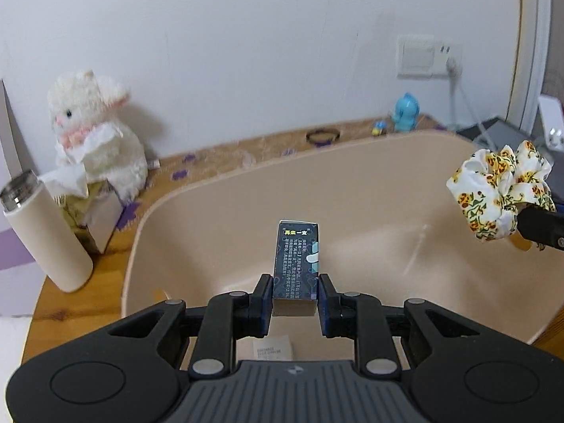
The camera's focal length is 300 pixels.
Operator: Turn the picture a quarter turn counterclockwise: would the floral scrunchie be below or above the white flask?
Robot: above
Operator: Which word wrongly describes where the floral scrunchie is relative to the plush lamb, left or right?
Robot: left
Operator: If the white flask gets towed away from the middle of the image, which side goes last, right or left?
Robot: right
Operator: To centre the plush lamb by extending the frame, which side should I extend, left or right?
Robot: left
